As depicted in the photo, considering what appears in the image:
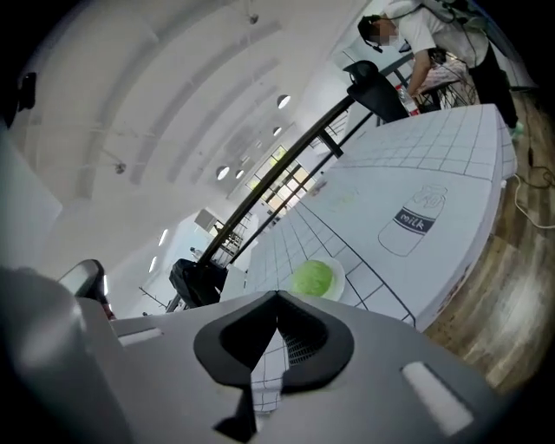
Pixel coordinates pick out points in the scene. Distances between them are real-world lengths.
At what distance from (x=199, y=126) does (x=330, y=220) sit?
4.600 metres

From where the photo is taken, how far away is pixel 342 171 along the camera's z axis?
0.616 metres

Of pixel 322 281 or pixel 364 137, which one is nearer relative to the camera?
pixel 322 281

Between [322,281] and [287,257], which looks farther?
[287,257]

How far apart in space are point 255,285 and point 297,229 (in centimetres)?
31.6

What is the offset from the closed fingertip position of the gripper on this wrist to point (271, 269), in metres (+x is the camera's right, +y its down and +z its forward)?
(-0.019, 0.134, 0.427)

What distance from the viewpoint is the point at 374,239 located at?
255 millimetres

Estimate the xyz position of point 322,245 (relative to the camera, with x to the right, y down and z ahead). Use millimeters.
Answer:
(136, 65, 389)

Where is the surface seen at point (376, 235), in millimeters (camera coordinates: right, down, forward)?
(224, 24, 256)

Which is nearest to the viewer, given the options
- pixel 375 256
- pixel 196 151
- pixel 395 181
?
pixel 375 256

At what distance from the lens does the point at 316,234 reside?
44.9 centimetres

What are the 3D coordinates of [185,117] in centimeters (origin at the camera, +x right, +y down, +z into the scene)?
(-236.2, -273.2, 234.9)

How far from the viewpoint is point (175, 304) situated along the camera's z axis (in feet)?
3.912

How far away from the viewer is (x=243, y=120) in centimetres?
432.8

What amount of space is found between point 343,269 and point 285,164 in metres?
0.783

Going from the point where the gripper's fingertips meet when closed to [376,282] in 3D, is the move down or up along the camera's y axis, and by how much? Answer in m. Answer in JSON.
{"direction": "down", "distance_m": 0.052}

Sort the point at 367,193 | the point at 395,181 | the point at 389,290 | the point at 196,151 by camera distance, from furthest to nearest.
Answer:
the point at 196,151
the point at 367,193
the point at 395,181
the point at 389,290

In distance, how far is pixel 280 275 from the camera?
17.96 inches

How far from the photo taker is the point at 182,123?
7.997ft

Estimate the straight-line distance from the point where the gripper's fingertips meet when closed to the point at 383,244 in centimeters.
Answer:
25.8

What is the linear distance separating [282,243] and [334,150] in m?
0.788

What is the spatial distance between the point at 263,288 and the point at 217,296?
2.048 feet

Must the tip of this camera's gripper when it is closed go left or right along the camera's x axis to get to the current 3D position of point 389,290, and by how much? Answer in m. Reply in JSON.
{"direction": "right", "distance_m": 0.193}

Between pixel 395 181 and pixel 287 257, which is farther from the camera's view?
pixel 287 257

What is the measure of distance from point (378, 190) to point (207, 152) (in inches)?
218.54

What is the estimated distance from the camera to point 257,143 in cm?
561.1

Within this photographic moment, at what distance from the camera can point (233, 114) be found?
3671mm
